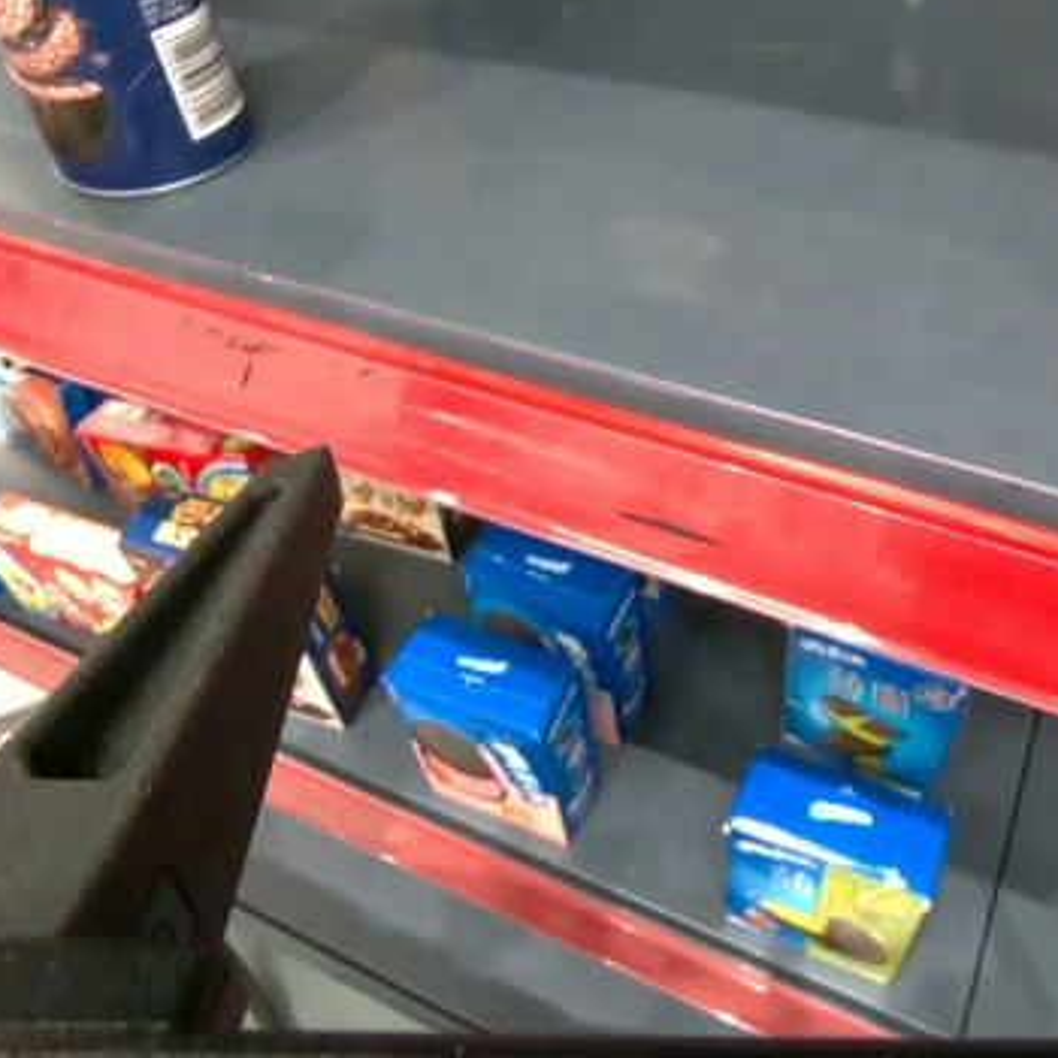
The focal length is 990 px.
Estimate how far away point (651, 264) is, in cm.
28.5
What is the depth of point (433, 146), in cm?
33.6
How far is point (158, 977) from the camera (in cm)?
6.3
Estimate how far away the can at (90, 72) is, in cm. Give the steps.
Actual size ≈ 6.2 cm
Endpoints: (24, 100), (214, 21)
Size in the image = √((214 − 24)² + (100 − 21)²) = 206 px
Depth = focal length × actual size / size in the image = 990 × 6.2 / 206 = 29.8 cm
